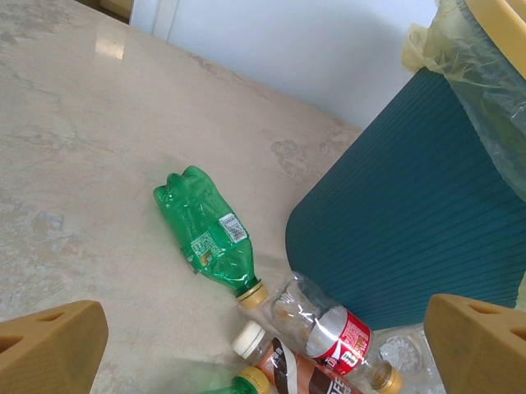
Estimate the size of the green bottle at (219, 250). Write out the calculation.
True size ≈ 15.9 cm
Endpoints: (171, 173), (255, 306)
Apparent size = √((255 − 171)² + (306 − 173)²) = 157 px
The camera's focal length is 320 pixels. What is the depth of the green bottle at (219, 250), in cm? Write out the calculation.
Depth = focal length × true size ÷ apparent size = 320 × 15.9 ÷ 157 = 32.4 cm
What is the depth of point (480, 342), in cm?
7.0
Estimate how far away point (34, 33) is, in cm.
40.0
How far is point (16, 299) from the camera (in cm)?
25.4
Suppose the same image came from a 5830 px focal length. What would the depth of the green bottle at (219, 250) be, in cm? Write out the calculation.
Depth = focal length × true size ÷ apparent size = 5830 × 15.9 ÷ 157 = 590.4 cm
